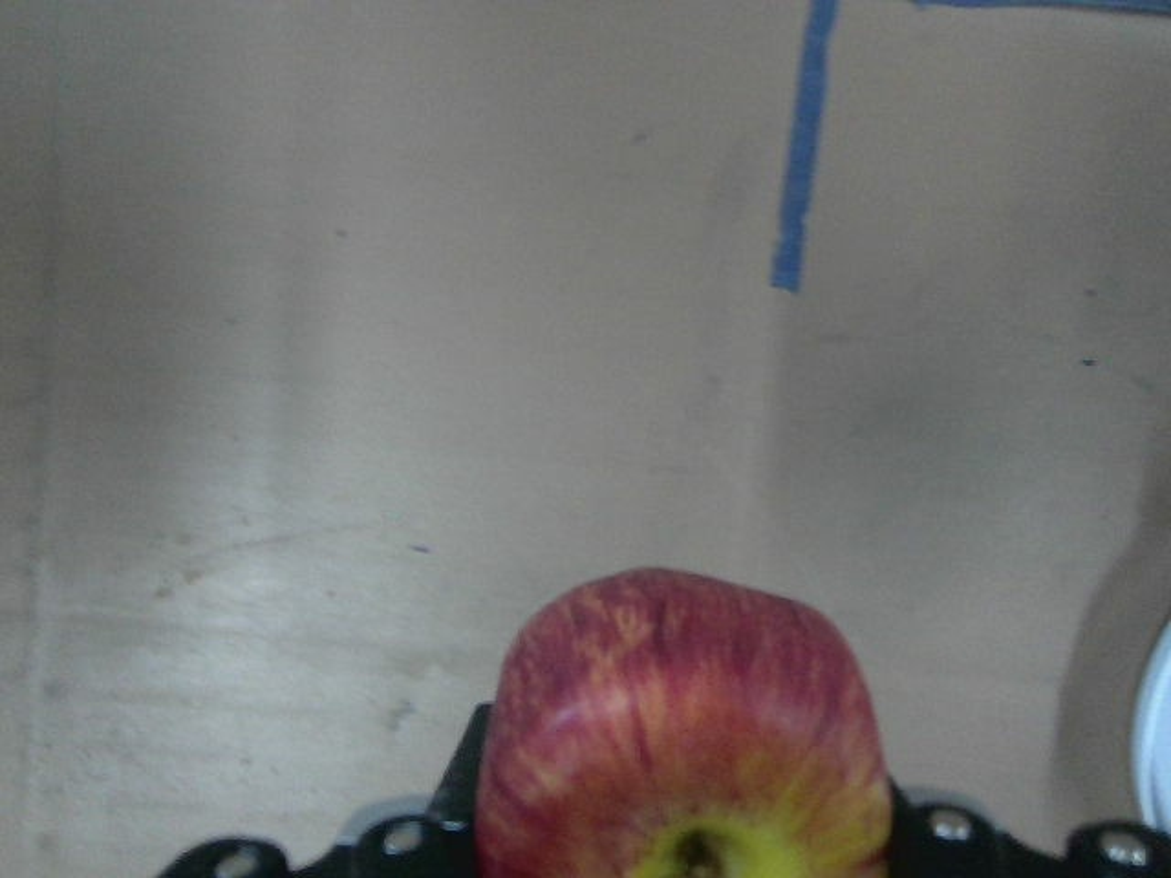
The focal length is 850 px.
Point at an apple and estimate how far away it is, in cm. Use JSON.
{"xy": [685, 730], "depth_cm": 10.6}
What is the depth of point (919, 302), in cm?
29.3
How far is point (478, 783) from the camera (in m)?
0.126
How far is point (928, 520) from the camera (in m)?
0.300
